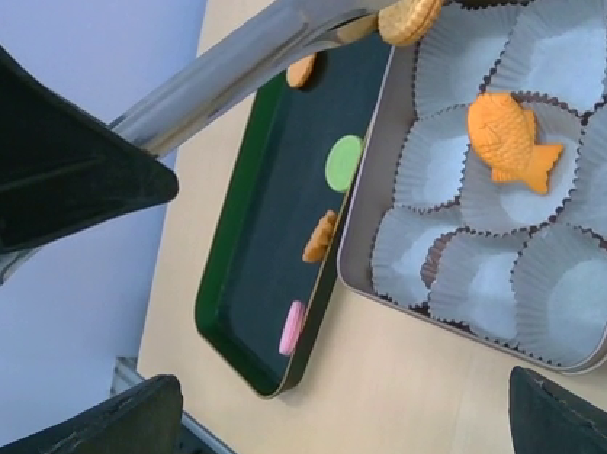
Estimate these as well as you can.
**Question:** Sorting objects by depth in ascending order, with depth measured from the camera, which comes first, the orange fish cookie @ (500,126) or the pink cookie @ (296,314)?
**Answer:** the orange fish cookie

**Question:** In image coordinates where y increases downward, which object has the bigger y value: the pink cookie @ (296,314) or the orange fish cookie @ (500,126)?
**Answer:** the pink cookie

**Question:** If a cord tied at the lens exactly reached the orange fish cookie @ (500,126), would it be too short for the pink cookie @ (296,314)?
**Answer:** yes

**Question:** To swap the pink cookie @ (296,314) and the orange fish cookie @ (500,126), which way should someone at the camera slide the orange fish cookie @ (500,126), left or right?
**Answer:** left

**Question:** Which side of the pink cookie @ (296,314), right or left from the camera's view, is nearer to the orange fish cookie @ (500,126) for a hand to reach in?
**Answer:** right

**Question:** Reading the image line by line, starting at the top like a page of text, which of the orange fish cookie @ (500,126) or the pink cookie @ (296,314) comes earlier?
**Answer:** the orange fish cookie

